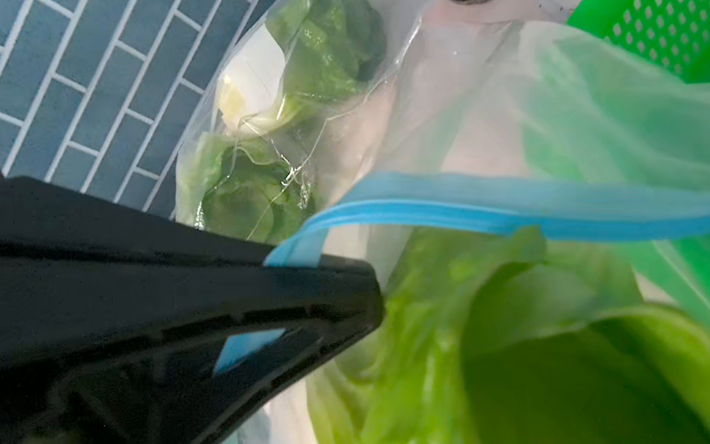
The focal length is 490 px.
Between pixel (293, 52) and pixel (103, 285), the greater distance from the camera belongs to pixel (293, 52).
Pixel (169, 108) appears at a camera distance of 665 mm.
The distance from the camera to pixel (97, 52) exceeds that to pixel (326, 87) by 167 mm.
